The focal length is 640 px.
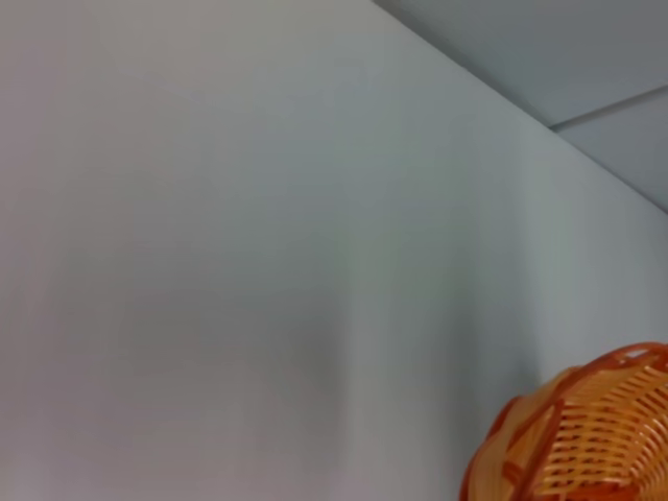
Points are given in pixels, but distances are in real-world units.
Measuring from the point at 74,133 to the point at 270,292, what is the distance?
11.5 cm

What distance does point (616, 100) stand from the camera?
19.43 inches

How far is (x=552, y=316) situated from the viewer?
0.473m

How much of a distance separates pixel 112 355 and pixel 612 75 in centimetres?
39.4

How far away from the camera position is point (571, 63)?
1.484 ft

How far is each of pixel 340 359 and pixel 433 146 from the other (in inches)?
6.19

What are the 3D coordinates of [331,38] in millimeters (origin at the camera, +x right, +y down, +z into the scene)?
(-1, -127, 370)

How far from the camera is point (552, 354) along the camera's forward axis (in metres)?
0.465

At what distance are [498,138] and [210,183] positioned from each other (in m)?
0.240

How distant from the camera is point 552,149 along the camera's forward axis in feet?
1.673

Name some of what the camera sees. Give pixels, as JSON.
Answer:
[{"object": "basket", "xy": [585, 439]}]

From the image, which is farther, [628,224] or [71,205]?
[628,224]

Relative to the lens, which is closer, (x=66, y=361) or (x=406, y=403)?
(x=66, y=361)

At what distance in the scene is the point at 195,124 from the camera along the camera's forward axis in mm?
306

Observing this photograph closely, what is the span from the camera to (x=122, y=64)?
287mm

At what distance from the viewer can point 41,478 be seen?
240 mm

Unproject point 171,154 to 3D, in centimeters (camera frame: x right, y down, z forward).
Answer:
(-7.4, -4.7, 29.5)

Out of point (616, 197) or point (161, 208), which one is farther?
point (616, 197)
